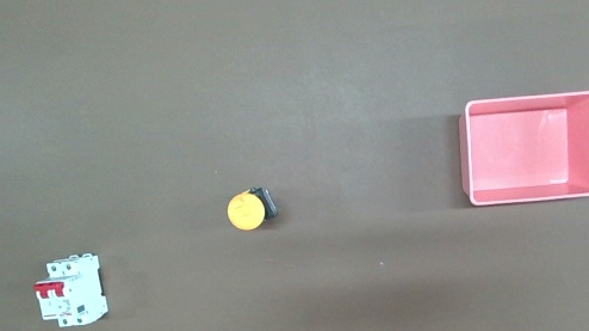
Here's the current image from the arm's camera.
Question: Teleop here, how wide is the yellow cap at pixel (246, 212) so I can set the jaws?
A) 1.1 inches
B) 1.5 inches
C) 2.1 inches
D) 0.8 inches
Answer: B

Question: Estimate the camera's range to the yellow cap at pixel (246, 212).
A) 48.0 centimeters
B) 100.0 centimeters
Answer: A

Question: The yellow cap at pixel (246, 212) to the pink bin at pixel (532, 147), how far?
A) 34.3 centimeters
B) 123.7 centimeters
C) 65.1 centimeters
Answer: A

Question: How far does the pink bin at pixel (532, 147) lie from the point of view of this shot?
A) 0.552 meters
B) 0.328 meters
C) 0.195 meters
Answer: A

